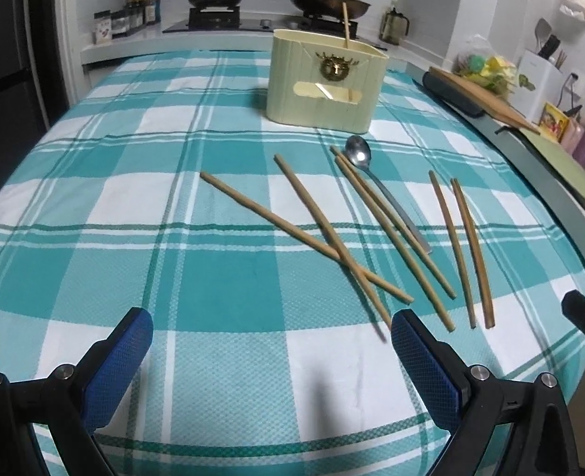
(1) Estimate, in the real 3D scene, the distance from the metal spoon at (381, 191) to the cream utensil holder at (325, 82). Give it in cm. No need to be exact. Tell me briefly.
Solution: Estimated: 16 centimetres.
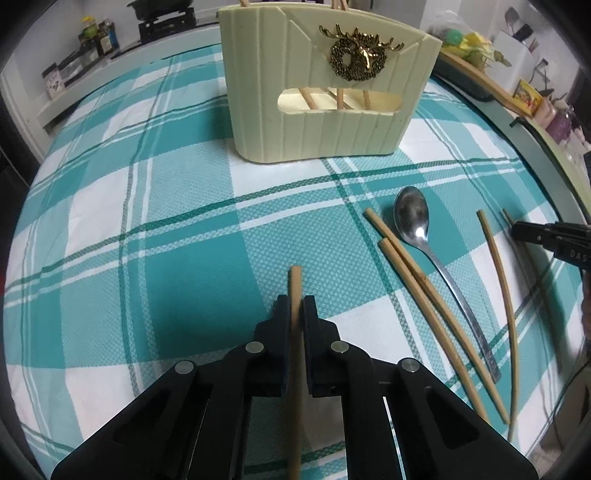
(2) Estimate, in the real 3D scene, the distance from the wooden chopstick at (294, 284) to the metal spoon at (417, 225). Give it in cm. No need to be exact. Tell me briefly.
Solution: Estimated: 9 centimetres.
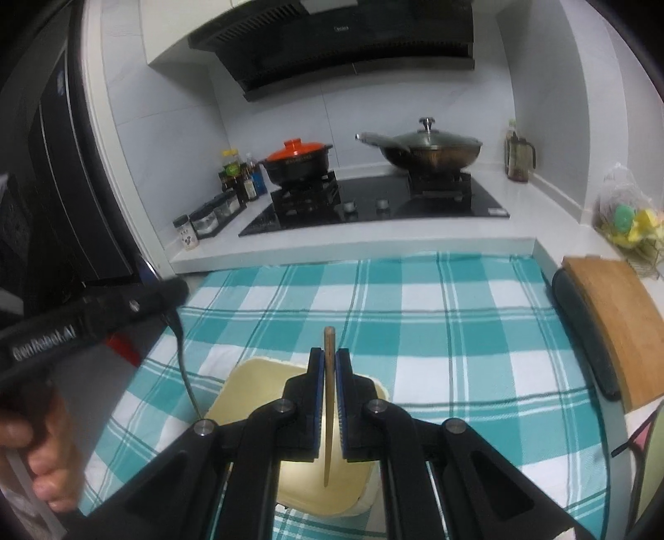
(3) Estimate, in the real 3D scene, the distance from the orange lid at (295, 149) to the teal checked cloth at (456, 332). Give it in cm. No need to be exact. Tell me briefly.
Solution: Estimated: 66 centimetres.
